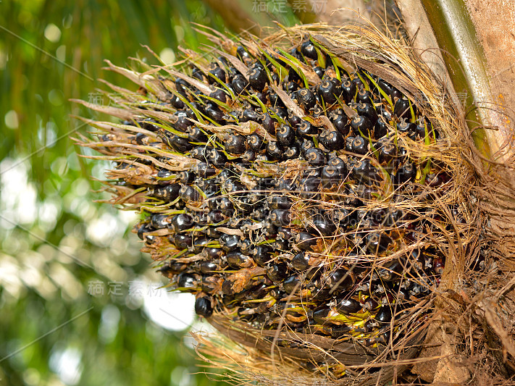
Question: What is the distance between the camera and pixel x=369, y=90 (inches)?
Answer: 22.0in or so.

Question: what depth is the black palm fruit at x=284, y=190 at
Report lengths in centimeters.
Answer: 52.4cm or so.

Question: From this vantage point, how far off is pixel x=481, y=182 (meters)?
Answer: I'd estimate 0.521m.

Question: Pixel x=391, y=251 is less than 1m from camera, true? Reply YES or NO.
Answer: YES

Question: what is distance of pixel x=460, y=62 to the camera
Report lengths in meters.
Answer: Close to 0.530m.

